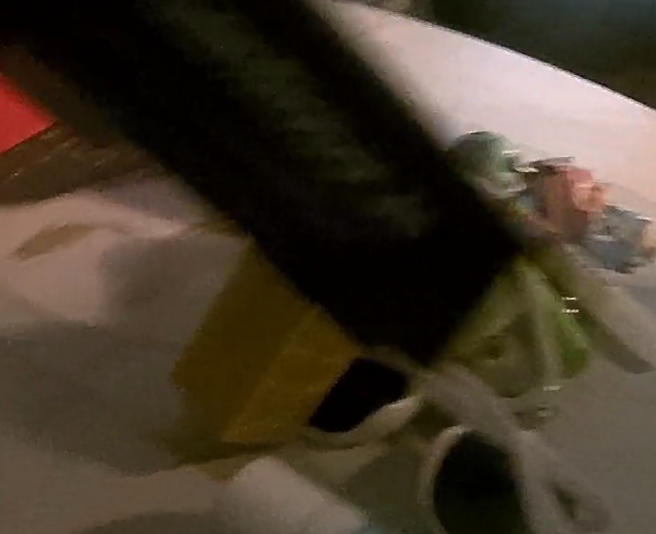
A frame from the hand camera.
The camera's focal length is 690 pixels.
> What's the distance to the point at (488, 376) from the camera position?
roughly 22.1 centimeters
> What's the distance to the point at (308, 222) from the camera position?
roughly 6.8 centimeters
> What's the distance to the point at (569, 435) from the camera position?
roughly 22.6 centimeters
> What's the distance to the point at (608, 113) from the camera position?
roughly 49.0 centimeters
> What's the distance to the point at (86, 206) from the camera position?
roughly 30.0 centimeters
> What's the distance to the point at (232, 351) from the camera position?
roughly 18.9 centimeters
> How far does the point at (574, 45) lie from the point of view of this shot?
roughly 99.5 centimeters
